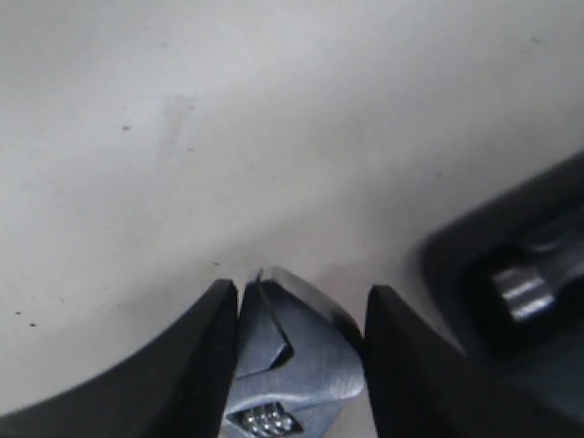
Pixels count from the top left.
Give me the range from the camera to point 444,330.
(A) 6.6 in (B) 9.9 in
(A) 6.6 in
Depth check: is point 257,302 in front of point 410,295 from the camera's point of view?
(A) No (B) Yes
(B) Yes
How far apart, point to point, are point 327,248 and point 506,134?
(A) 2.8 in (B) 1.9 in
(A) 2.8 in
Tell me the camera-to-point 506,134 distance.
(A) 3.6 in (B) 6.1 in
(B) 6.1 in
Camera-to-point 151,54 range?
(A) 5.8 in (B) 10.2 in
(A) 5.8 in
